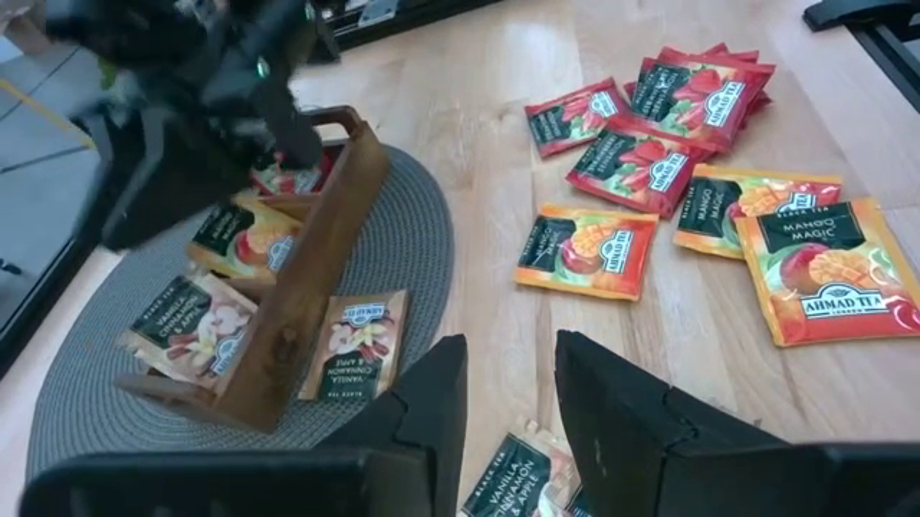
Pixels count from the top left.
Suppose a robot must pull the tray at x=295, y=266, not push it, so it ends up further off-centre in the image. Which side of the tray at x=295, y=266 should the gripper hold, left or right? -> Left
Is the gripper's left side, from the camera's view, the side facing the tea at x=825, y=270? -> No
